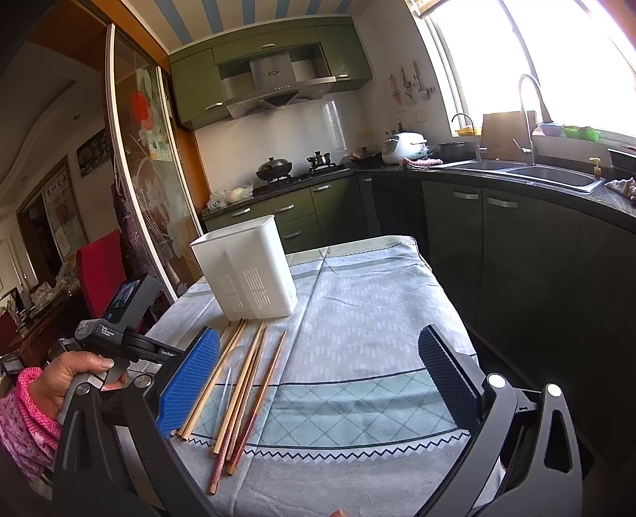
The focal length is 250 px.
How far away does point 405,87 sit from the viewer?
1490 mm

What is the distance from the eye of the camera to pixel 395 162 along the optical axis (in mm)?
1476

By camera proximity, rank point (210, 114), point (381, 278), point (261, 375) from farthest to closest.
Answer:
point (210, 114)
point (381, 278)
point (261, 375)

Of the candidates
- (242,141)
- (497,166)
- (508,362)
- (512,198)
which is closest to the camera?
(512,198)

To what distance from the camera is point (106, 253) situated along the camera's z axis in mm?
863

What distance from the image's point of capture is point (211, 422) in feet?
0.725

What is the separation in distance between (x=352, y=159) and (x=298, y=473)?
2090 mm

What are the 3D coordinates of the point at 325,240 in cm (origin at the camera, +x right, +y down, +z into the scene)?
(7.9, -17.9, 200.9)

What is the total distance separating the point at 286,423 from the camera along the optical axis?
209 millimetres

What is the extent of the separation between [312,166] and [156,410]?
218.6cm

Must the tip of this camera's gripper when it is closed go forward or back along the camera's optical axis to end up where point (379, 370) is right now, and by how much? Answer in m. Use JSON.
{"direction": "forward", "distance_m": 0.116}

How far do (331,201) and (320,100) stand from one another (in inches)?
45.34

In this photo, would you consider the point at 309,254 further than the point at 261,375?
Yes

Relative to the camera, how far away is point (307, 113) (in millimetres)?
2095

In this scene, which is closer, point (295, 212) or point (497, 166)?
point (497, 166)

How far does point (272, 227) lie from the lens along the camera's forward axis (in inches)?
14.05

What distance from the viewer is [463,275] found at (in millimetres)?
940

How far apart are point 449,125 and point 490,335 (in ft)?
4.367

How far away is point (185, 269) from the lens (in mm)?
1273

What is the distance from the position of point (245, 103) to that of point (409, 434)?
215.3 cm

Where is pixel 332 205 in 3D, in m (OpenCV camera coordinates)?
(0.134, -0.454, 1.910)

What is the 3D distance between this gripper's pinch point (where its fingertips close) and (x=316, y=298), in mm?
288

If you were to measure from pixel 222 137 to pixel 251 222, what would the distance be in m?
2.142

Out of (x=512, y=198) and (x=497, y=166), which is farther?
(x=497, y=166)

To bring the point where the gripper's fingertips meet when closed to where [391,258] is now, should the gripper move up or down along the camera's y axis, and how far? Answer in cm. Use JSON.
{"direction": "up", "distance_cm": 4.5}

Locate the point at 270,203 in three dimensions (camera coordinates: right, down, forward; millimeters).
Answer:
(-348, -454, 1813)

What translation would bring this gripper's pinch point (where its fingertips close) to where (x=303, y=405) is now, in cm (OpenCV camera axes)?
(-1.5, 11.3, 9.8)
